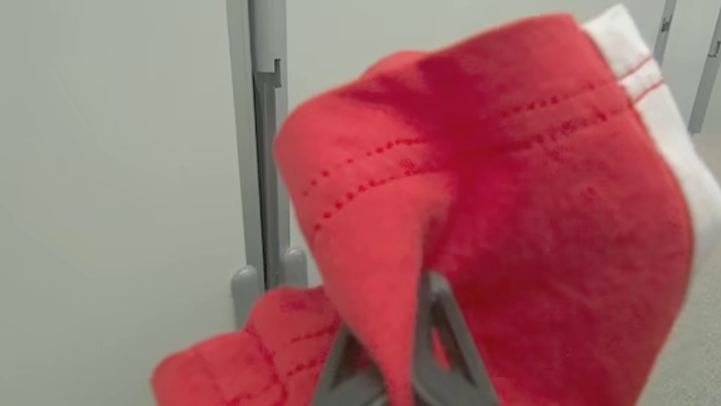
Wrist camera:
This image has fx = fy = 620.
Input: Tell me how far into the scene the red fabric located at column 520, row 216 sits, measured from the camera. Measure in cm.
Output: around 10.3 centimetres
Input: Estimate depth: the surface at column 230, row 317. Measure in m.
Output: around 0.843 metres
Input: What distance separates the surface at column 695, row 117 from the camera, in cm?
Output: around 147.0 centimetres
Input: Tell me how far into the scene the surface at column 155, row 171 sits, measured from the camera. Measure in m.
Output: around 0.699 metres
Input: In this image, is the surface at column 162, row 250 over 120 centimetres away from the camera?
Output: no
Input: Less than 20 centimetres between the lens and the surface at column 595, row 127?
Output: yes
